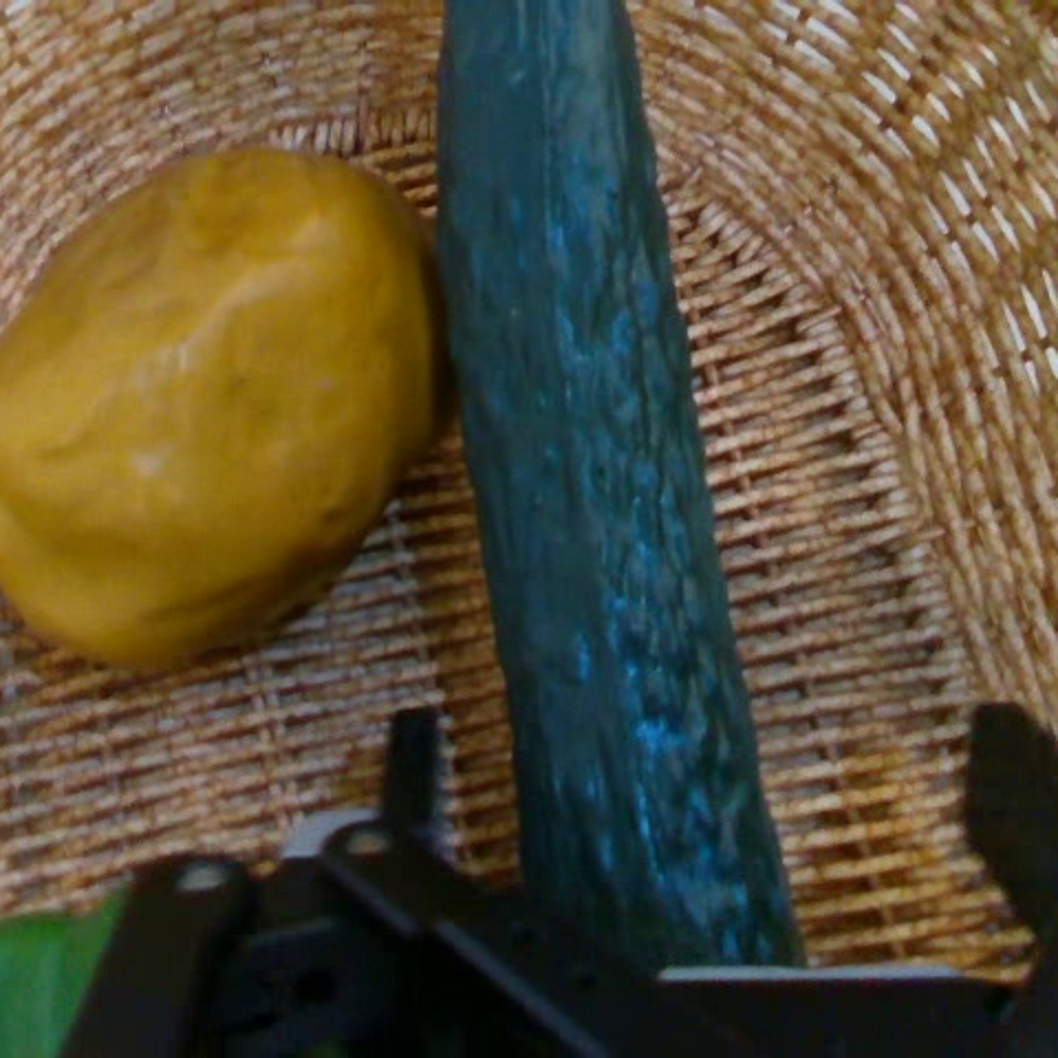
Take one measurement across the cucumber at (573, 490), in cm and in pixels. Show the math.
Real span ≈ 3.3 cm
Edges: (478, 508), (704, 466)
Apparent span = sqrt((704 - 478)^2 + (508 - 466)^2) = 230 px
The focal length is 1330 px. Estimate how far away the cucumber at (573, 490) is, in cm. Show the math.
Depth = focal length * real span / apparent span = 1330 * 3.3 / 230 = 19.1 cm
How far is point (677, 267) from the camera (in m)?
0.250
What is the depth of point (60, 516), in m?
0.187
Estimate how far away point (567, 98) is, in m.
0.182
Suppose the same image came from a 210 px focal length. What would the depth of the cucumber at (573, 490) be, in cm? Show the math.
Depth = focal length * real span / apparent span = 210 * 3.3 / 230 = 3.0 cm
